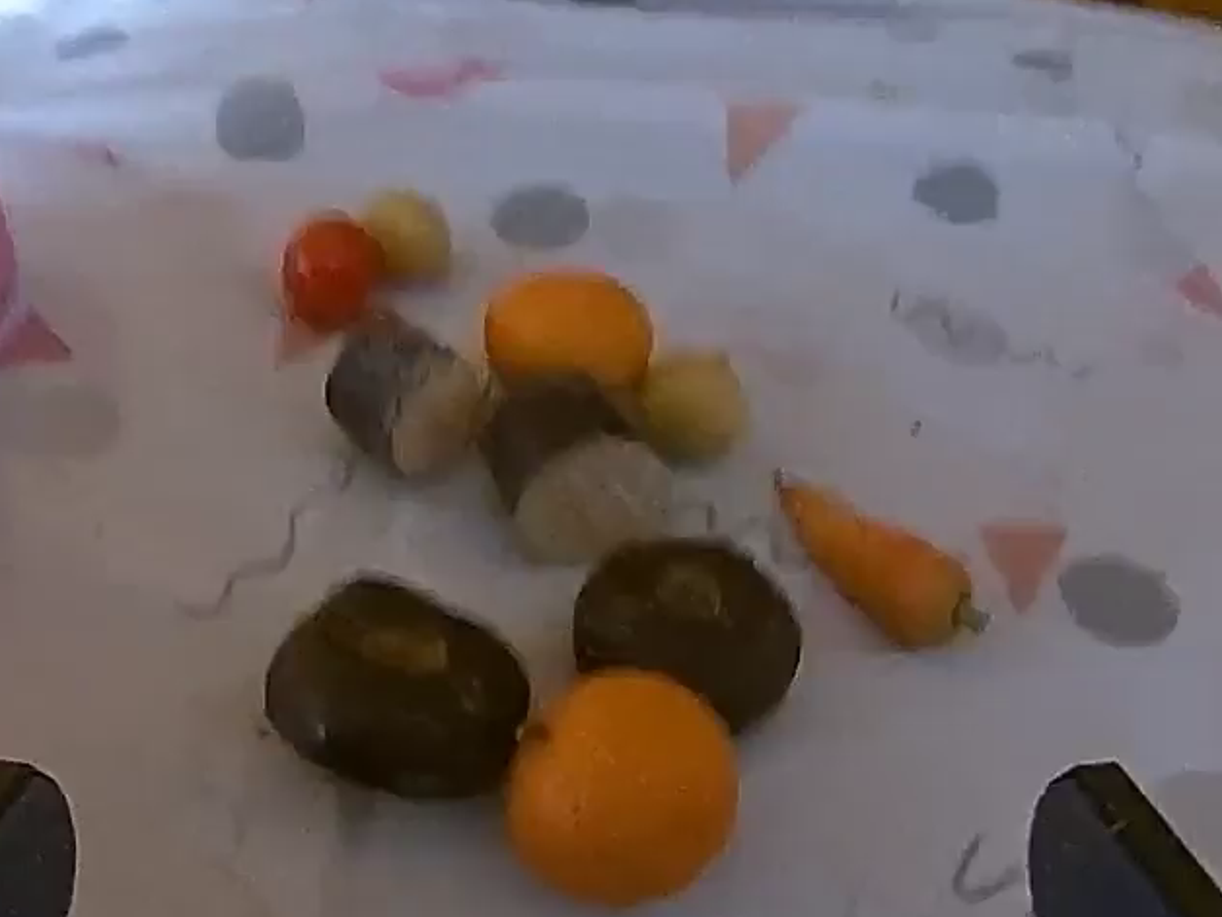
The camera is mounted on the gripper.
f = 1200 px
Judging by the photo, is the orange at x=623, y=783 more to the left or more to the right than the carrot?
left
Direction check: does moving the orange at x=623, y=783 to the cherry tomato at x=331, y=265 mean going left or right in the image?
left
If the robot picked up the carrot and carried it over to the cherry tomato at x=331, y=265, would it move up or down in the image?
up
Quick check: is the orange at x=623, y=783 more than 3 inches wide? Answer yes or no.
no
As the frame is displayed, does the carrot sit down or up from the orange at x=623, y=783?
up
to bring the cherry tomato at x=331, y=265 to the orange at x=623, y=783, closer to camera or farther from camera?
closer
